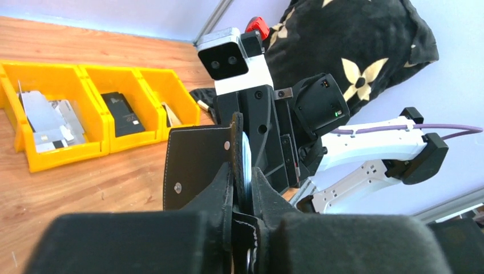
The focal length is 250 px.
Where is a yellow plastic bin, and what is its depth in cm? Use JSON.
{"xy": [49, 78], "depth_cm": 45.0}
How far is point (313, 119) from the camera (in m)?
0.30
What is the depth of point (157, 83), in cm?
65.9
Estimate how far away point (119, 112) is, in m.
0.54
